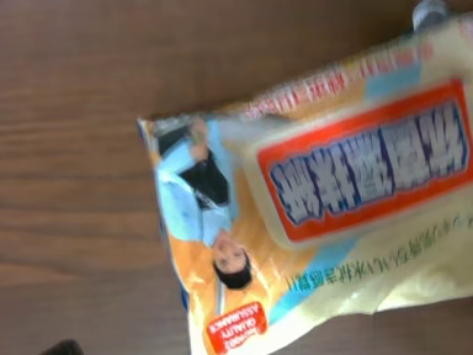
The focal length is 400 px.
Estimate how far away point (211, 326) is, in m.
0.180
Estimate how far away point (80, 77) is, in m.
0.230
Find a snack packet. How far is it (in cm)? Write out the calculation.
Position in the image: (447, 171)
Edges: (388, 44), (438, 301)
Size in pixels = sqrt((438 - 388)^2 + (301 - 44)^2) = 262 px
True size: about 11.1 cm
Distance = focal length * true size / size in pixels = 400 * 11.1 / 262 = 16.9 cm
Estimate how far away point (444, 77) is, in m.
0.152
